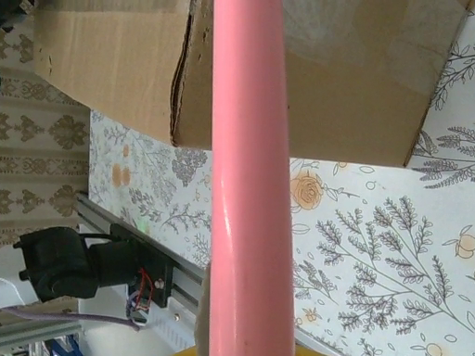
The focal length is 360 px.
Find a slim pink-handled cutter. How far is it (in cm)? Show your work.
Pixel: (252, 232)
Edge pixels: (212, 222), (290, 222)
Size in pixels = 290 - 212 = 78 px
Real size ~ 1.2 cm
Depth = focal length * real size / size in pixels = 360 * 1.2 / 78 = 5.5 cm
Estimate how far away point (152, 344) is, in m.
0.53
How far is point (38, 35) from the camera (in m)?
0.26
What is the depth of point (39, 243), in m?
0.44
